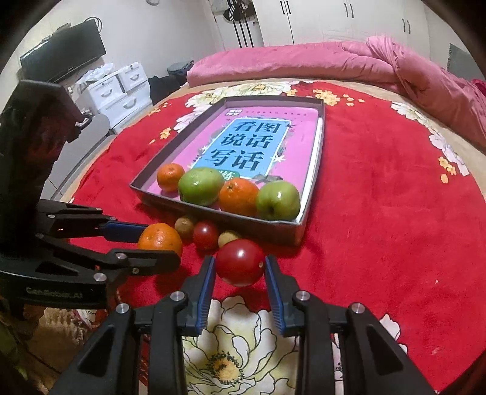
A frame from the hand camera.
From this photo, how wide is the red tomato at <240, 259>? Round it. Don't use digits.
three centimetres
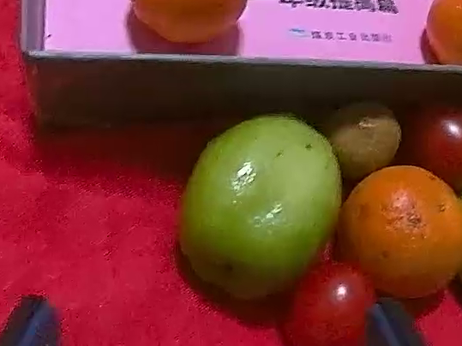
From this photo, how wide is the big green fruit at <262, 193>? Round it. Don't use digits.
four centimetres
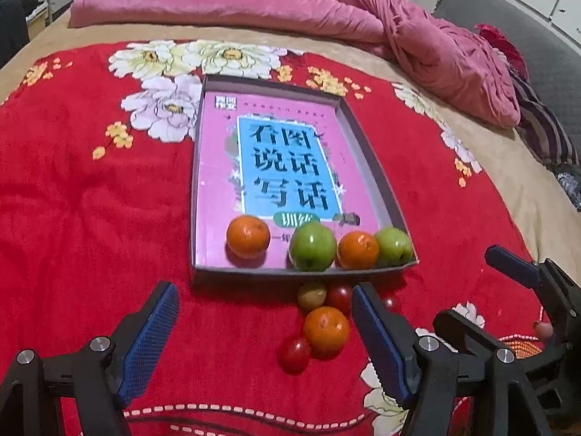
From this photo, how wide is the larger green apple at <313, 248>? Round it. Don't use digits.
four centimetres
